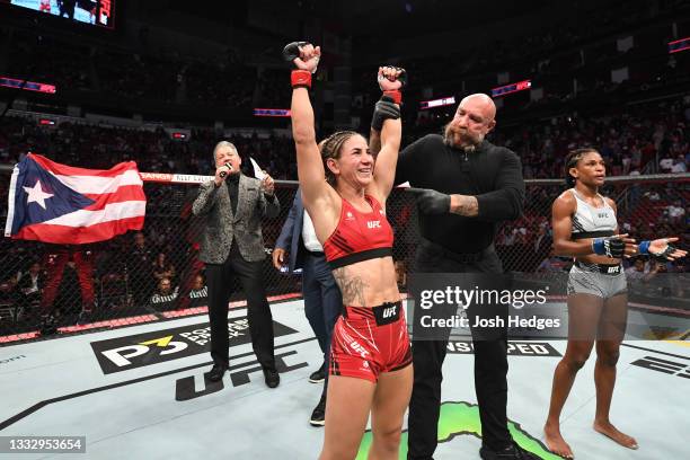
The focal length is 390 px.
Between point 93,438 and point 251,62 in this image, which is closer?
point 93,438

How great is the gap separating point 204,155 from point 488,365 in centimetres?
2123

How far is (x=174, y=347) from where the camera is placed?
3885mm

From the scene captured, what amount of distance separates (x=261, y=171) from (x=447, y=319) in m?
1.87

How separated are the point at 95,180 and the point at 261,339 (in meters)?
2.72

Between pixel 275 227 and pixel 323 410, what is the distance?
24.7ft

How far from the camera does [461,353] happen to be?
3.77m

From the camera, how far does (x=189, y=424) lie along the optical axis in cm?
250

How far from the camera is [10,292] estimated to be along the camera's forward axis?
568 cm

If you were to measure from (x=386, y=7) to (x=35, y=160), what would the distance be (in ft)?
65.0

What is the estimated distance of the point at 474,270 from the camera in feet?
6.72

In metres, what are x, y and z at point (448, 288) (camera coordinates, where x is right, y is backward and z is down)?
(0.54, -2.04, 0.31)

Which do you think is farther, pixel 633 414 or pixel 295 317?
pixel 295 317

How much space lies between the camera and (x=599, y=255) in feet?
7.19

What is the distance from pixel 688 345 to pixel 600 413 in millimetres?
2451

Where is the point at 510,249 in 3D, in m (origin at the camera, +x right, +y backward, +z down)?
(3.66, -8.55, 0.44)

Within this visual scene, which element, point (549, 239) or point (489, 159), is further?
point (549, 239)

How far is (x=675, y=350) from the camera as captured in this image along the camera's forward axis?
151 inches

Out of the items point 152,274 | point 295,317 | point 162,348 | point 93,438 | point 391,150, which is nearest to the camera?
point 391,150

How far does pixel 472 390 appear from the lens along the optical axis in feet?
9.81

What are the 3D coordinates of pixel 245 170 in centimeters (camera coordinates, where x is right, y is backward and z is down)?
(-477, -1845, -283)

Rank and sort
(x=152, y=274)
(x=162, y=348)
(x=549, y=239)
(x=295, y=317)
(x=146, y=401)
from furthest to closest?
(x=549, y=239)
(x=152, y=274)
(x=295, y=317)
(x=162, y=348)
(x=146, y=401)

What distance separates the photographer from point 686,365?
3441mm
